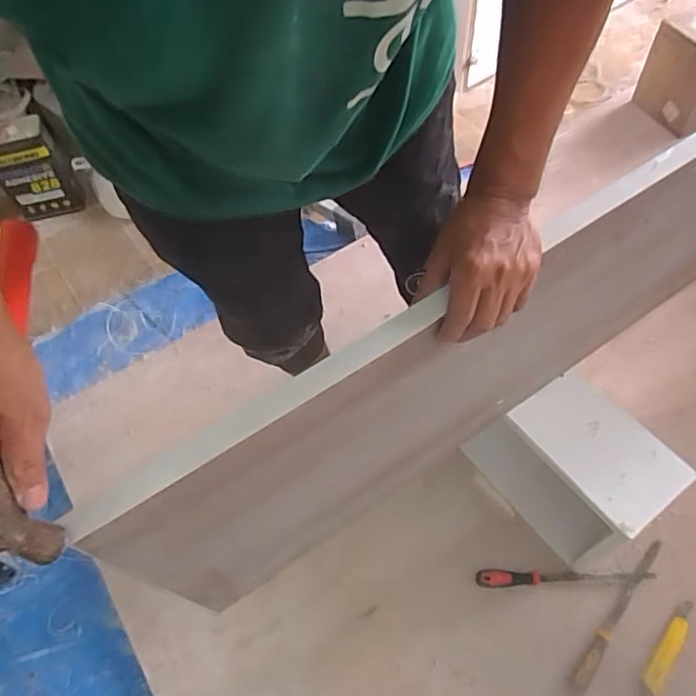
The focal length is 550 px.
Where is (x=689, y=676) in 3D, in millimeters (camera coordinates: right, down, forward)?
(544, 523, 836)

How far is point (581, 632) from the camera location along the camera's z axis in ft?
2.889

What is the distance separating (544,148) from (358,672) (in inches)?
33.60

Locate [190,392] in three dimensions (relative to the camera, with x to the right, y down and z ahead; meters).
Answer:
(-0.336, 0.096, 1.180)

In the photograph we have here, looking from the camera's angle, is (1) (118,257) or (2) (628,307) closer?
(2) (628,307)

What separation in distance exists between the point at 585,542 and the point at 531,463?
0.552ft

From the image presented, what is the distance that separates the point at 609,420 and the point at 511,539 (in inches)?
12.12

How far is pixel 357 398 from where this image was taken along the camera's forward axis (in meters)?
0.499

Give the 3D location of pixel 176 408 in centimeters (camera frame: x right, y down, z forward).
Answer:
(-36.0, 12.9, 115.9)

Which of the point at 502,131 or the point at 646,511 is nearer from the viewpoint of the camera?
the point at 502,131

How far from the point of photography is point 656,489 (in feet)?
2.419

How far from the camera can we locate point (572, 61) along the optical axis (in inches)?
15.76

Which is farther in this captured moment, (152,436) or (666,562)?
(152,436)

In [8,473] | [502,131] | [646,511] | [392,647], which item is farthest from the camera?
[392,647]

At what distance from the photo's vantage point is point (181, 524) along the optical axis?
1.534 ft

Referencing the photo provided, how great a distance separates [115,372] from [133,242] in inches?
15.95

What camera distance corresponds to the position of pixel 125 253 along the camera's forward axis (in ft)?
4.788

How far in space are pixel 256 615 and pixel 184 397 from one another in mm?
464

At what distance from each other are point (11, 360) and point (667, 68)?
1.670m

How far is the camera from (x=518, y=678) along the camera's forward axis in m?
0.845

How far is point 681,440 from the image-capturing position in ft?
3.368

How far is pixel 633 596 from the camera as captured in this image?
90.2 centimetres

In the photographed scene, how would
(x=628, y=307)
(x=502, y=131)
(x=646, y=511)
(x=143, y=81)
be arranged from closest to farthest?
1. (x=143, y=81)
2. (x=502, y=131)
3. (x=646, y=511)
4. (x=628, y=307)
